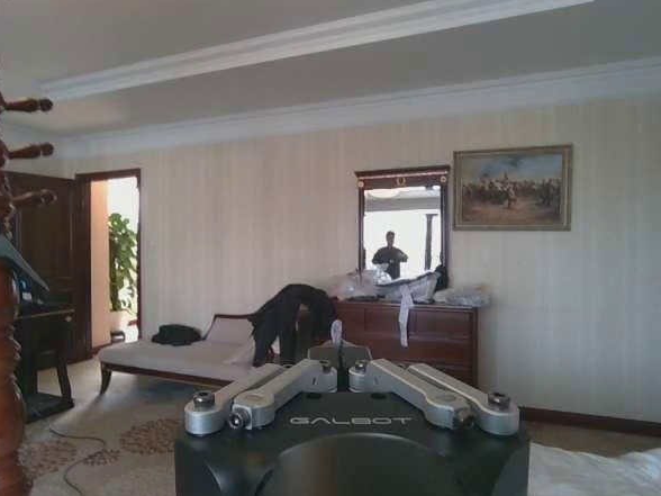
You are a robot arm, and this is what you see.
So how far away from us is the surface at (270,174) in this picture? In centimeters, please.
I'd say 404.1 cm.

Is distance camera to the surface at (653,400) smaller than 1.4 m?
No.

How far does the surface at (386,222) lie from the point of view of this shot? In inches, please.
About 142.2 in.

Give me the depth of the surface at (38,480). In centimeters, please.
The camera is 232.7 cm from the surface at (38,480).

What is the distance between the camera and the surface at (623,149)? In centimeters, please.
It's 308.8 cm away.

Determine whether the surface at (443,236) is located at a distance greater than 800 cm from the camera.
No.

